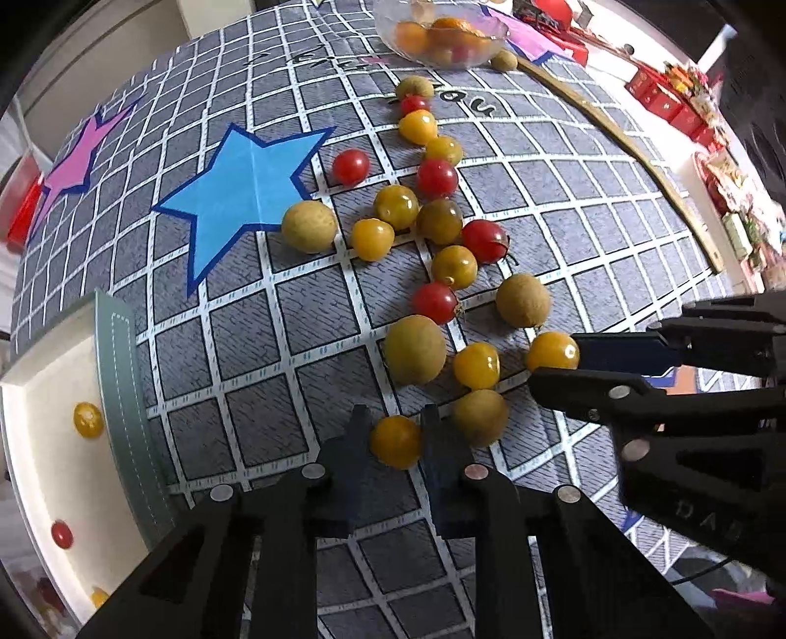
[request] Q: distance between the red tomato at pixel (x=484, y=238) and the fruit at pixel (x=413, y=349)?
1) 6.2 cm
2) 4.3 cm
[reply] 1
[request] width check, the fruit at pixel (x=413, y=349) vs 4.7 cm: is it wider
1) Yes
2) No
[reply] 2
